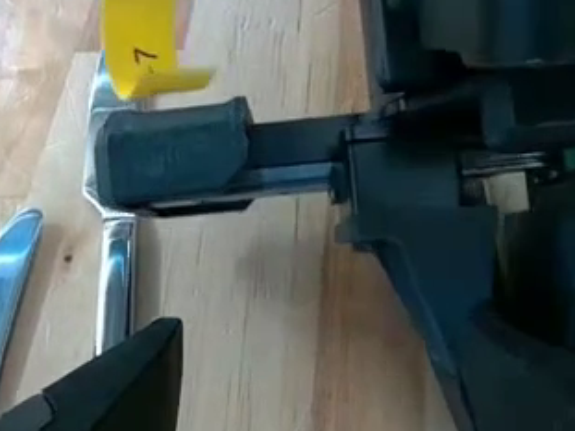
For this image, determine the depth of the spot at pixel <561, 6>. 8.0 centimetres
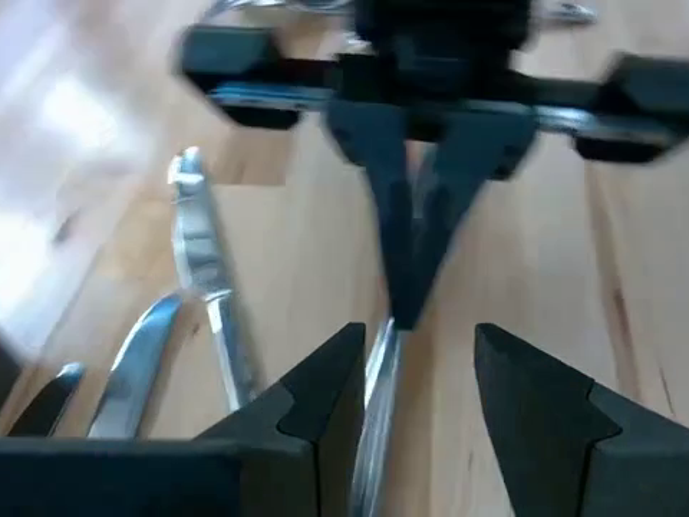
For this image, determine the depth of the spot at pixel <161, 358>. 21.4 centimetres
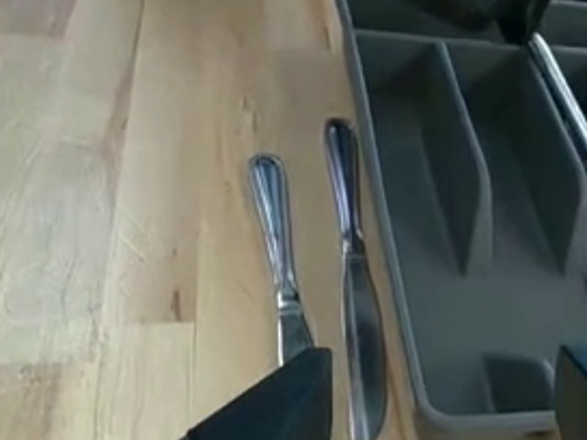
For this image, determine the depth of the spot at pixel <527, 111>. 43.0 centimetres
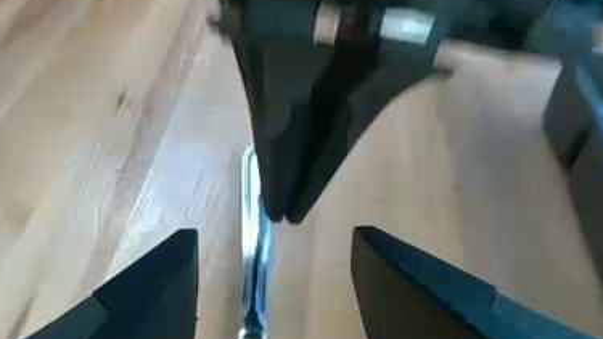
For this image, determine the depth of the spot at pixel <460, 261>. 26.2 centimetres
